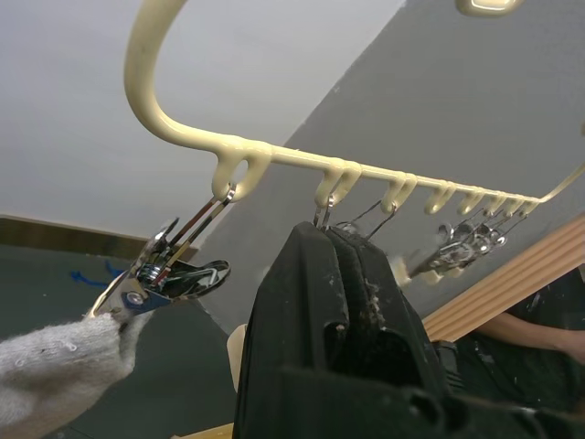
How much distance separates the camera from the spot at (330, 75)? around 926 mm
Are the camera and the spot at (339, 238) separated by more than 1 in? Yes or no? yes
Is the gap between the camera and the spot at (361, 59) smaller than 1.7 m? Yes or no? yes
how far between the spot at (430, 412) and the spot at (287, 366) around 24 mm
